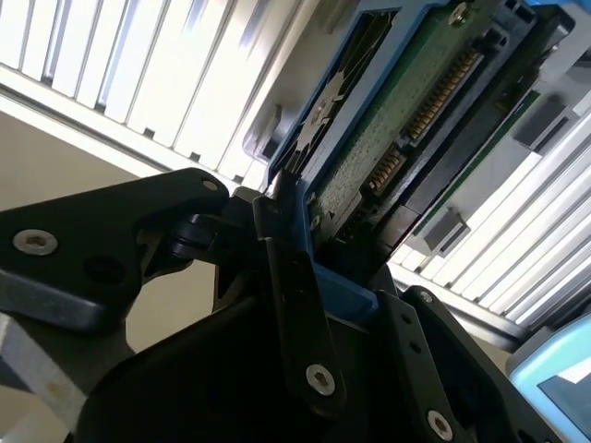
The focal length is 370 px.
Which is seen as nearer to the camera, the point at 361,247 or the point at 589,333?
the point at 361,247

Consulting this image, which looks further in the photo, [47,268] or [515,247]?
[515,247]

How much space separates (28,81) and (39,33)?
0.040 m

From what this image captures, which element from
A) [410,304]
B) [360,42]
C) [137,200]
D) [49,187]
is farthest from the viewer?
[49,187]

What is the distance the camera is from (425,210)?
0.357 ft

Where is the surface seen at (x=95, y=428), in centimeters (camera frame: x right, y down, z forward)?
(-2.8, 2.9, 5.1)

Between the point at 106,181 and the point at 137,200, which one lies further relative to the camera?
the point at 106,181

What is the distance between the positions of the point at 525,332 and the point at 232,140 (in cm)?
38.2

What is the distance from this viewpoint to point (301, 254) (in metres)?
0.101

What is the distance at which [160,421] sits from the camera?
0.055 m

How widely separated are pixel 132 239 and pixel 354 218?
0.213 feet

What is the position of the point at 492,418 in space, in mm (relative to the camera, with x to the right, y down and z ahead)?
(46, 46, 84)

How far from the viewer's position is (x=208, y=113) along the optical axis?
30.0 centimetres

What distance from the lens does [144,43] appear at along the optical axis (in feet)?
0.903

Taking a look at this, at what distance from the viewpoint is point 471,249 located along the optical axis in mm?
354

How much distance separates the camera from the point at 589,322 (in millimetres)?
347

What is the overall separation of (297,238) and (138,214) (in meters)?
0.051

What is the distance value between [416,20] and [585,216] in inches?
12.58

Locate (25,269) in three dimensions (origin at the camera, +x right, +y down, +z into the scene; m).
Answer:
(-0.045, 0.008, 0.060)

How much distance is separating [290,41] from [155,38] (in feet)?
0.333

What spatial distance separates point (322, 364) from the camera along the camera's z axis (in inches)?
2.71

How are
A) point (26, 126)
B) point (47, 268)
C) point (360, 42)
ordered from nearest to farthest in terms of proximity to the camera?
point (47, 268) → point (360, 42) → point (26, 126)

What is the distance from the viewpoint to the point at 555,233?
13.35 inches
